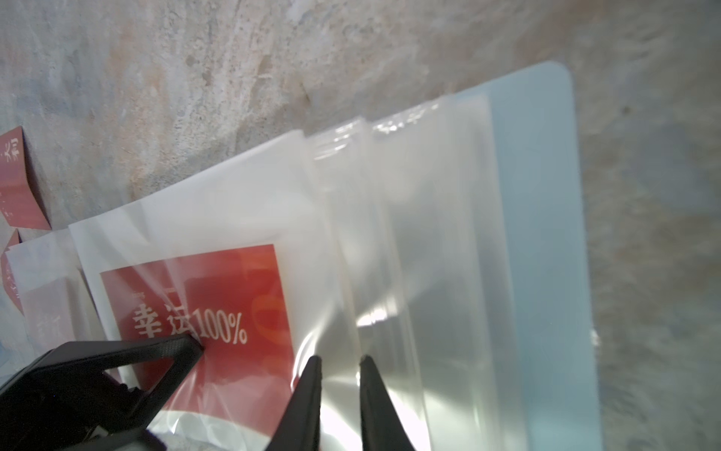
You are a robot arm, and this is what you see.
left or right of the gripper, the red card at (x=223, y=304)?
(1) left (2) right
(1)
What forward distance along the gripper's pointing direction separates the fingertips from the red card at (x=223, y=304)?
(1) 3.4 centimeters (2) 7.4 centimeters
(1)
